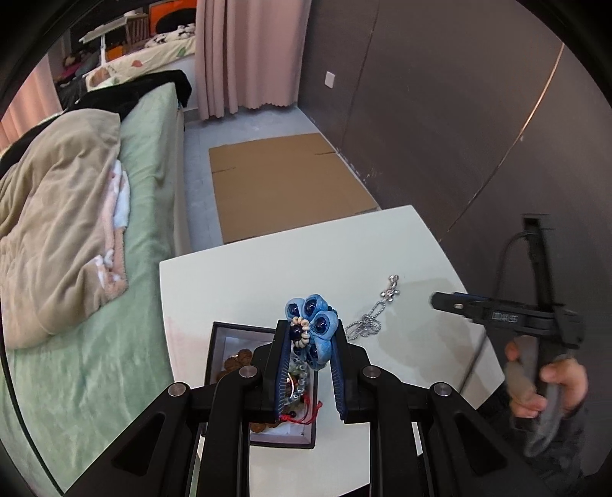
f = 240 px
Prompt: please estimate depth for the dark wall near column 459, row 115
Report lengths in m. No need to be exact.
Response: That's 0.49 m.

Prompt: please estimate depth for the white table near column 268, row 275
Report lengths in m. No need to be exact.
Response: That's 0.31 m.

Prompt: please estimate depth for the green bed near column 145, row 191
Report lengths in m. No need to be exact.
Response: That's 0.37 m.

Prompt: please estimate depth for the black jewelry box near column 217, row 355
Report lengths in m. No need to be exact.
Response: That's 0.22 m.

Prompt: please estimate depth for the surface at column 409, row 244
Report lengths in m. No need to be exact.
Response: That's 0.36 m.

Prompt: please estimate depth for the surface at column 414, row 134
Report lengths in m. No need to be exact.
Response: That's 0.69 m.

